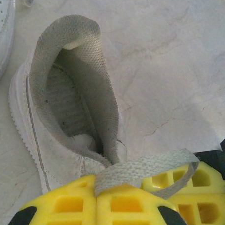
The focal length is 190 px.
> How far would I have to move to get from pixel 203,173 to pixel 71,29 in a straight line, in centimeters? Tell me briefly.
The distance from pixel 203,173 to pixel 71,29 is 12.1 centimeters.
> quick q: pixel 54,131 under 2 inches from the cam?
no
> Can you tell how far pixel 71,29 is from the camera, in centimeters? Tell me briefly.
In this image, the depth of pixel 71,29 is roughly 12.1 centimeters.
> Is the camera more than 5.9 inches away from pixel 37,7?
yes
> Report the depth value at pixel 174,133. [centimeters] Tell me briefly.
The depth of pixel 174,133 is 31.9 centimeters.
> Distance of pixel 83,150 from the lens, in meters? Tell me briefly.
Along the camera's viewing axis, pixel 83,150 is 0.123 meters out.
